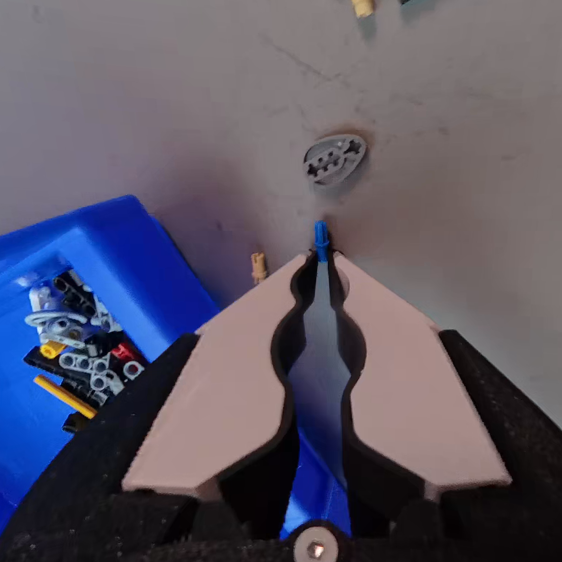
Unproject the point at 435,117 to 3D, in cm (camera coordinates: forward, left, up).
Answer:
(12.1, -5.0, 5.1)

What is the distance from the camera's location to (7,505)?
316mm

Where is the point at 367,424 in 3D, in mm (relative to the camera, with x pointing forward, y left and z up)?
(71, -17, -27)

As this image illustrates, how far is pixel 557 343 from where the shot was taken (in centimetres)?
13.9

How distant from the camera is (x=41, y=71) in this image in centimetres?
15.9

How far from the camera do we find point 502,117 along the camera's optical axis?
115 millimetres

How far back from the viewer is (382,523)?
183 millimetres

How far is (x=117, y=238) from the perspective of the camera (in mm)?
125

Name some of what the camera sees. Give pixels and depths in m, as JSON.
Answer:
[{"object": "small blue pin", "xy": [321, 236], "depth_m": 0.145}, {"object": "grey table", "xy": [117, 32], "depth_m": 0.143}, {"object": "tan pin", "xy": [258, 265], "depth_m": 0.162}]

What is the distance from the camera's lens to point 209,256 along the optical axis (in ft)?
0.565

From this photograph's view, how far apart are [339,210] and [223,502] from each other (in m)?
0.107

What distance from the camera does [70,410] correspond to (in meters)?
0.248
